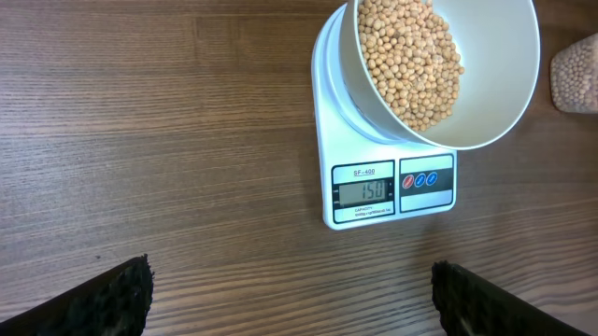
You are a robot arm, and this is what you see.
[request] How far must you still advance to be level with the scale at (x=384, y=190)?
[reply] 7.3 inches
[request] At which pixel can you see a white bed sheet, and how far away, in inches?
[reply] Not visible
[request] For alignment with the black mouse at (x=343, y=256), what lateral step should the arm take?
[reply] Black mouse not visible
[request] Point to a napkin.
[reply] Not found
